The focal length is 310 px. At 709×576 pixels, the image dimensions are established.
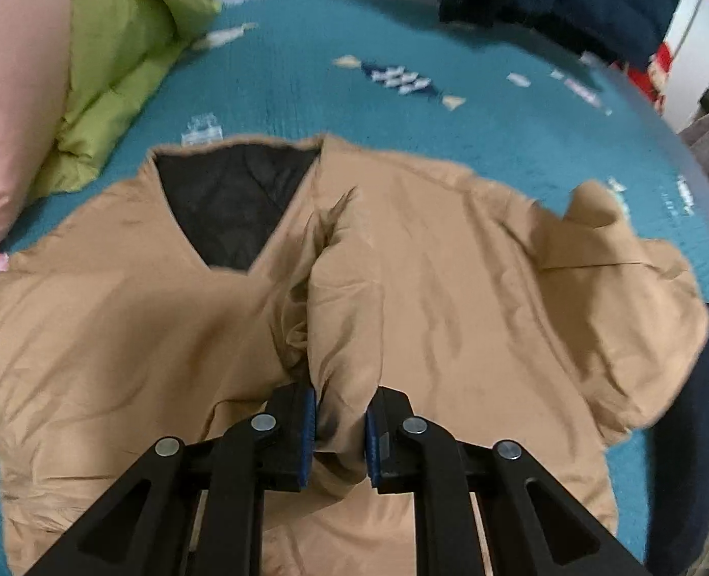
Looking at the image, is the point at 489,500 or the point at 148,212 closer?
the point at 489,500

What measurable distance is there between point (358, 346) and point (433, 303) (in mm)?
96

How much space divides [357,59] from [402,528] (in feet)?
1.575

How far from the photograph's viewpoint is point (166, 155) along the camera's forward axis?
0.195 metres

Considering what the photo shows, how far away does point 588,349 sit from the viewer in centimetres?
16.1

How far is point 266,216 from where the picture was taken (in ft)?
0.634

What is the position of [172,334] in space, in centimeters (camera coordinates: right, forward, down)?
(-10.1, 15.1, 2.6)

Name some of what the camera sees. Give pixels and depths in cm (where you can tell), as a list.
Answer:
- tan jacket (440, 283): 19.0 cm
- dark navy garment (696, 466)
- teal bedspread (516, 125): 31.8 cm
- green quilt (119, 74): 18.9 cm

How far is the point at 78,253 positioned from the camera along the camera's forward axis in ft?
0.530

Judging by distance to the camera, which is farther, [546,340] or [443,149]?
[443,149]

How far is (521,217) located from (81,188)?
40.6cm

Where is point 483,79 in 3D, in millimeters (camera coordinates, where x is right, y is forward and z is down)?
(199, 363, -311)

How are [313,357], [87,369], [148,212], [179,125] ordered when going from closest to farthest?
[313,357] → [87,369] → [148,212] → [179,125]

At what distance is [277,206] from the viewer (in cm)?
19.7

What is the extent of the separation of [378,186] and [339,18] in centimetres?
46.8

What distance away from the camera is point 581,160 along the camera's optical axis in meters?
0.317

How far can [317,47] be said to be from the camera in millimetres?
345

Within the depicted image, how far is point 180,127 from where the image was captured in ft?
0.820
